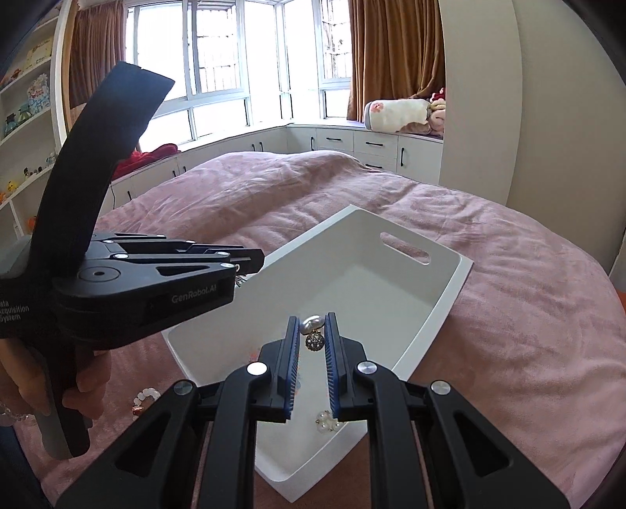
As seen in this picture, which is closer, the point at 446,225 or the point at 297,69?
the point at 446,225

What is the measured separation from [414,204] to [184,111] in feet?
7.33

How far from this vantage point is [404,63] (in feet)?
4.43

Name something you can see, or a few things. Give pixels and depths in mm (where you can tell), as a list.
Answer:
- pearl bracelet (145, 394)
- pearl earring (312, 325): 118 mm
- pink blanket (528, 333)

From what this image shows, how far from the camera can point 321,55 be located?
1.83 metres

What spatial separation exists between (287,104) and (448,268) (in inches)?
116.28

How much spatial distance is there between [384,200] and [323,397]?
477mm

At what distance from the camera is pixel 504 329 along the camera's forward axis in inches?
9.46

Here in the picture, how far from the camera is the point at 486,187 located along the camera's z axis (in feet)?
2.94

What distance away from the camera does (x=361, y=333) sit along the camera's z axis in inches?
11.26

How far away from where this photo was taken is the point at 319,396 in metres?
0.23

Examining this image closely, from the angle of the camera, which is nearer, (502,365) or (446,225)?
(502,365)

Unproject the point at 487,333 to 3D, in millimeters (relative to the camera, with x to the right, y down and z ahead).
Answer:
(228, 96, 245)

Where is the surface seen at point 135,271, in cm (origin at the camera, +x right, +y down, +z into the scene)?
(-6.6, 0.4, 7.1)

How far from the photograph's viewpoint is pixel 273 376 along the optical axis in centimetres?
7.4

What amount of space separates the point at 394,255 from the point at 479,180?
3.204ft

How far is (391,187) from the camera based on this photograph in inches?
24.95

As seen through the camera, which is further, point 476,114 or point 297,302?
point 476,114
